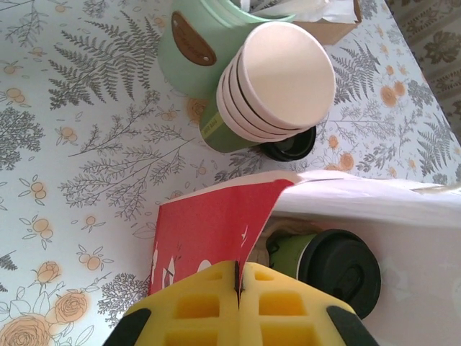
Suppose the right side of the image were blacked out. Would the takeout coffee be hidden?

yes

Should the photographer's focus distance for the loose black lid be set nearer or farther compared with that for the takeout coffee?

farther

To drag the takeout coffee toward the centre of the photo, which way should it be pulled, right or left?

left

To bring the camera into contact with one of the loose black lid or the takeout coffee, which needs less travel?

the takeout coffee

